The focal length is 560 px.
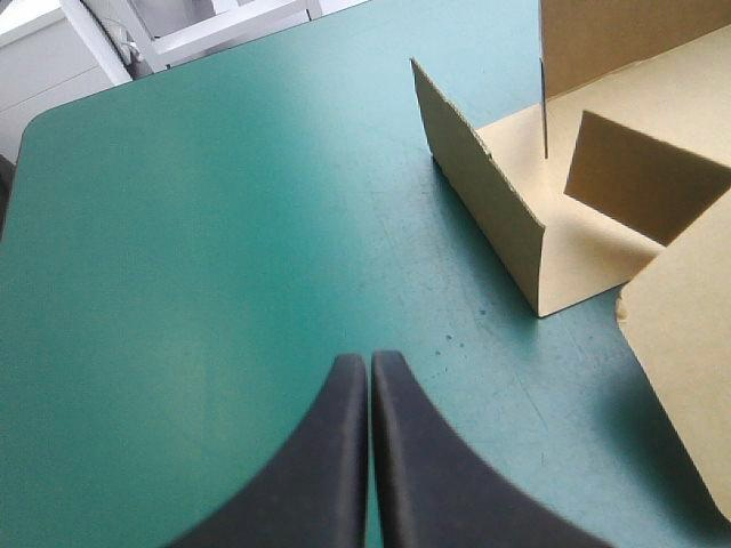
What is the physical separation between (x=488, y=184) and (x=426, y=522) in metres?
0.314

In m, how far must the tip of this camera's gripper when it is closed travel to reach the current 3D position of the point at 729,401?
0.225

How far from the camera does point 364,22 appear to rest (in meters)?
0.627

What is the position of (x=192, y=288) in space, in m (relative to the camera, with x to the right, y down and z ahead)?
(-0.138, 0.035, 0.464)

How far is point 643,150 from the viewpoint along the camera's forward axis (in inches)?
13.09

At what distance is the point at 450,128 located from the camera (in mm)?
390

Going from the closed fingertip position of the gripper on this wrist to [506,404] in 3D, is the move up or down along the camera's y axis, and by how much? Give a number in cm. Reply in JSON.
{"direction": "down", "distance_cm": 6.8}

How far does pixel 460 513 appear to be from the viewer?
6.4cm

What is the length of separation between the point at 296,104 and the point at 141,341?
275mm

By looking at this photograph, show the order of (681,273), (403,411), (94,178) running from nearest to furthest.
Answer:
(403,411)
(681,273)
(94,178)

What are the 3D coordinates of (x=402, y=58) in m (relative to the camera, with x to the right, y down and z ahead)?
(0.042, -0.191, 0.577)

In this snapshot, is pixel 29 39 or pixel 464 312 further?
pixel 29 39

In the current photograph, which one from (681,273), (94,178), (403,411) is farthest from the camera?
(94,178)

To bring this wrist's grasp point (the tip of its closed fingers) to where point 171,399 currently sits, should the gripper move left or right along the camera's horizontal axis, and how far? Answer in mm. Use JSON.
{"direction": "left", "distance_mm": 138}

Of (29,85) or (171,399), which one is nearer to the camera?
(171,399)

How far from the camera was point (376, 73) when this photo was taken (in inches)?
22.55

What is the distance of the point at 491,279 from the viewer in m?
0.408

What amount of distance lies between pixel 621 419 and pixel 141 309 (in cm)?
35.9

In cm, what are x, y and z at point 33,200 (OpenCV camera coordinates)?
(-32.8, -4.6, 57.2)

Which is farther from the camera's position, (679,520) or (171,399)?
(171,399)

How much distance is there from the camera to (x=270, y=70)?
61.5 cm

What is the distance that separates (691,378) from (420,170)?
0.269 m

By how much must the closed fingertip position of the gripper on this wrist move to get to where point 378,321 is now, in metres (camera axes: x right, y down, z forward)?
(0.011, 0.023, 0.288)

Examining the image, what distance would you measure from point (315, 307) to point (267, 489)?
357 mm

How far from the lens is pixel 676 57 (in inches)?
19.12

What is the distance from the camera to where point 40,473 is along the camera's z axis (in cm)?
39.8

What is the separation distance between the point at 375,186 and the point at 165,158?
22.7cm
